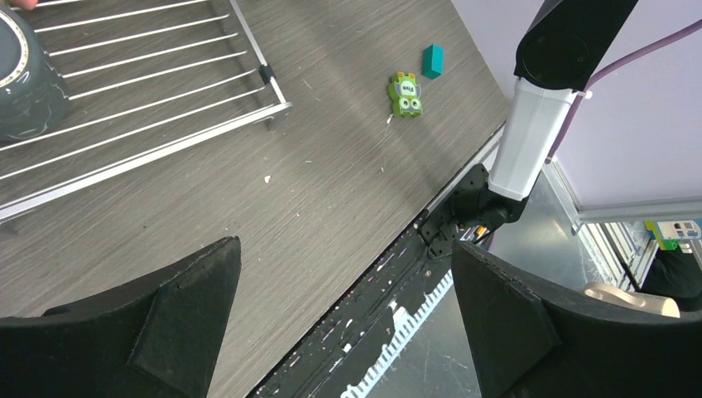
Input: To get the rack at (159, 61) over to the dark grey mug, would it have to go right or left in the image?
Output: left
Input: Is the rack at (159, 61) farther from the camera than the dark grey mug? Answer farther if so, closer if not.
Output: farther
